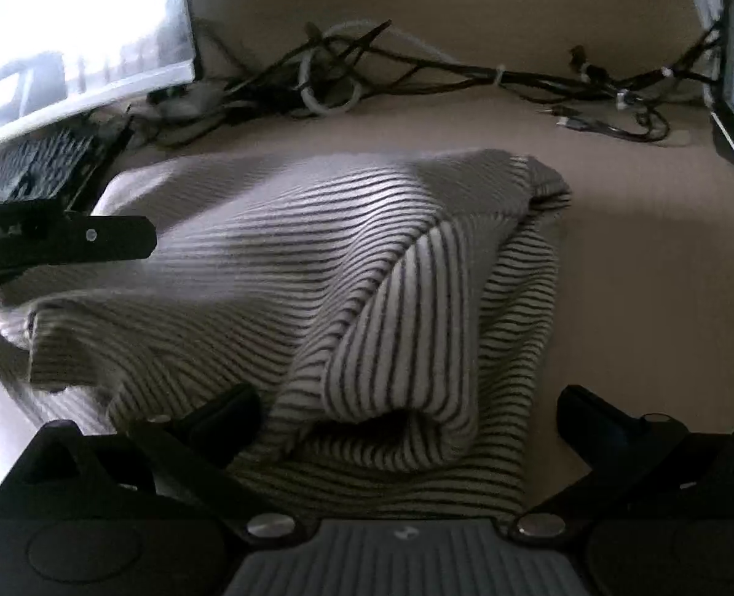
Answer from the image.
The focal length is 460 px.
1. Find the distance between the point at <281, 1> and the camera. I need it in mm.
422 millimeters.
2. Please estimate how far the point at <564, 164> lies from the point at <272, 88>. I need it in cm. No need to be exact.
30 centimeters.
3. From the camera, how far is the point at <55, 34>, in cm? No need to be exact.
32 centimeters.
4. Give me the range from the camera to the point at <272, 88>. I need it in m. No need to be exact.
0.43 meters.
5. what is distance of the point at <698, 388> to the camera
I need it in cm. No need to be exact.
14 centimeters.
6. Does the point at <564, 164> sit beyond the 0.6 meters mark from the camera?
No.
